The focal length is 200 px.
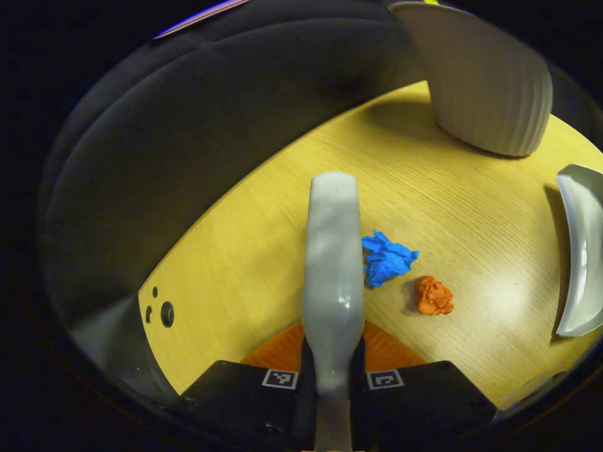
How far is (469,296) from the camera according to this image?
10.6 cm

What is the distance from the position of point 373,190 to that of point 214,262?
21.2 centimetres

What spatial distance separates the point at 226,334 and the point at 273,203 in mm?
183

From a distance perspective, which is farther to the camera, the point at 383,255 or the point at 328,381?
the point at 383,255

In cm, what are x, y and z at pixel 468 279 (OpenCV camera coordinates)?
(13.0, 4.9, 11.3)

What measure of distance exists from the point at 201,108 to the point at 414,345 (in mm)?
353

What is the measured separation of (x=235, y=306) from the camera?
19.3 centimetres

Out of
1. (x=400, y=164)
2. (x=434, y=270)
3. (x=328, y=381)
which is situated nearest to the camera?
(x=328, y=381)

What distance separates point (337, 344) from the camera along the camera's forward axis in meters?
0.092

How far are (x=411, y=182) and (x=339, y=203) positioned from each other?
0.328 feet

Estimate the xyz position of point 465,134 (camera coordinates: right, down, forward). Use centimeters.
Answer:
(18.4, -12.7, 15.2)

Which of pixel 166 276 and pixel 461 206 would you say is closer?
pixel 461 206

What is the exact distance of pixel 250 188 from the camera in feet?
0.904

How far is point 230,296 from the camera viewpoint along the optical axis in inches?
7.95

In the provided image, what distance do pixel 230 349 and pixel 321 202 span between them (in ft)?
0.645

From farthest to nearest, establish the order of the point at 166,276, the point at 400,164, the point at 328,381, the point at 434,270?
the point at 166,276 > the point at 400,164 > the point at 434,270 > the point at 328,381

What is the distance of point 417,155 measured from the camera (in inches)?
7.42

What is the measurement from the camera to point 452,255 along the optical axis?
0.129 meters

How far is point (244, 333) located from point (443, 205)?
24.3 cm

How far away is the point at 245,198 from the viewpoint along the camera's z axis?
0.882 feet

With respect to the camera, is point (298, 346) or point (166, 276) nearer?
point (298, 346)

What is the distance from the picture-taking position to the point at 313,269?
4.57 inches

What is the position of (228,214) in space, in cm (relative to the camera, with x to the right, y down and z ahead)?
(-10.2, -1.9, 26.9)
